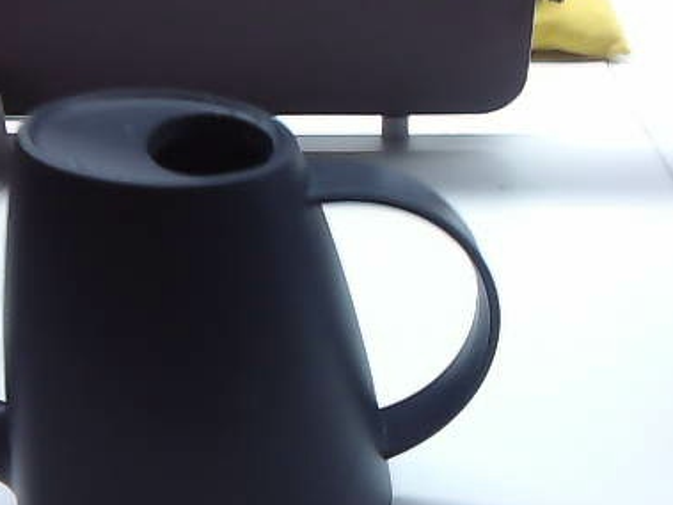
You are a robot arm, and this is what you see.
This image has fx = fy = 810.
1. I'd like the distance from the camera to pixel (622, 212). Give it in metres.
0.554
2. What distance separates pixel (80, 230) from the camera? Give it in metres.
0.228
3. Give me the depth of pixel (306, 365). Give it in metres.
0.260
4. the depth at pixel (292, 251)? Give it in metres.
0.247
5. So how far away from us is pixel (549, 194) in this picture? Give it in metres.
0.579
